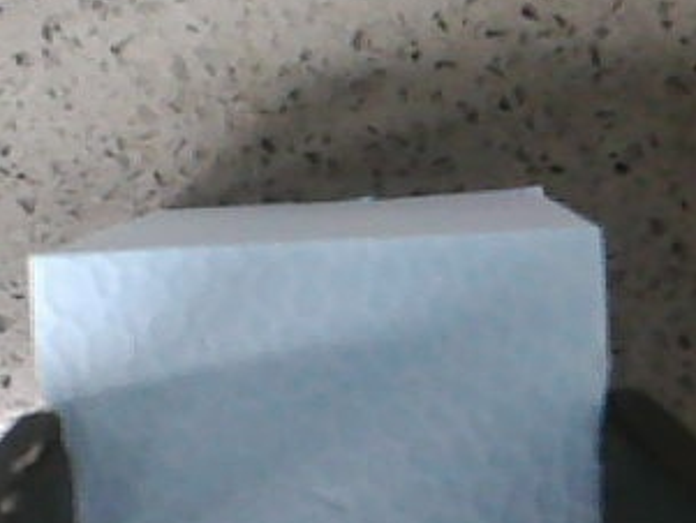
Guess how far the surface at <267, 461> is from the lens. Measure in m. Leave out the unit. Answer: 0.120
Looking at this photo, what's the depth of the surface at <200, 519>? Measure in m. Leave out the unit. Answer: 0.120
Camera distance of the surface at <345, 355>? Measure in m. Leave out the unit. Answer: 0.118
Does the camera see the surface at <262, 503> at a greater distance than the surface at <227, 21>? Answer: nope
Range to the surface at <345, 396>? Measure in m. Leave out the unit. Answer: 0.119
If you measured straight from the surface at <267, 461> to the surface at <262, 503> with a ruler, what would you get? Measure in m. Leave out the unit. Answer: 0.004
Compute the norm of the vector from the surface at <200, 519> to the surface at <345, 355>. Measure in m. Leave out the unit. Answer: 0.023
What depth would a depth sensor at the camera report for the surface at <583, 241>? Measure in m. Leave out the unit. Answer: 0.117
